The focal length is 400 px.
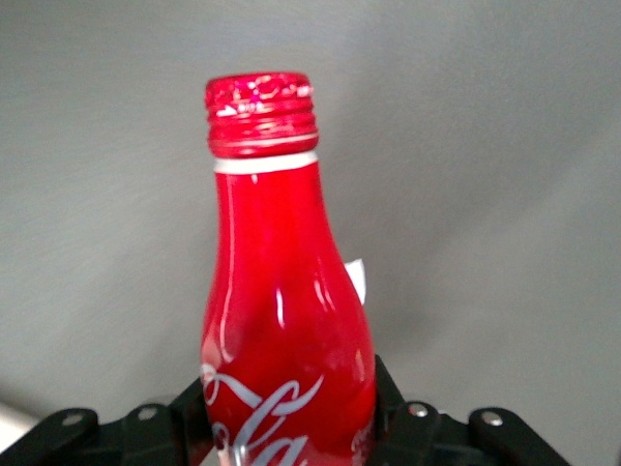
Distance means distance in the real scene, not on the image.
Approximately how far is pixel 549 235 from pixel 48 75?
28.3cm

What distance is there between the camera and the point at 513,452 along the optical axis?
0.085 metres

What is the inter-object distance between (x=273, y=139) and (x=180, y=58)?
5.10 inches

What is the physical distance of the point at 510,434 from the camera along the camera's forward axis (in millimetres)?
92

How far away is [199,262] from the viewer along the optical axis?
0.220 metres

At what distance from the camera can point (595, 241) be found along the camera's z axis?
0.244m

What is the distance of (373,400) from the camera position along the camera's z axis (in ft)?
0.362

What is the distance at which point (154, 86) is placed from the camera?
0.635 ft

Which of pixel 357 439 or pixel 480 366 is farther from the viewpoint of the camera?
pixel 480 366

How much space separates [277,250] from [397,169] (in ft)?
0.460

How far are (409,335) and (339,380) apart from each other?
0.159 meters

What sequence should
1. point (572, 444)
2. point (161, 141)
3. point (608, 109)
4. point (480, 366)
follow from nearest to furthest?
point (161, 141)
point (608, 109)
point (480, 366)
point (572, 444)

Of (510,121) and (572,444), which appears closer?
(510,121)

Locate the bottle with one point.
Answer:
(279, 326)

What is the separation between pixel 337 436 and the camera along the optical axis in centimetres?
10.1

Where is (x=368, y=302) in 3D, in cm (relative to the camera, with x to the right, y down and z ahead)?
(3.5, 4.2, 23.7)

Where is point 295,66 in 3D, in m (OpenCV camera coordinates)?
(-0.007, -0.082, 0.197)

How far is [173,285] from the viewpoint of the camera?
22.2 centimetres
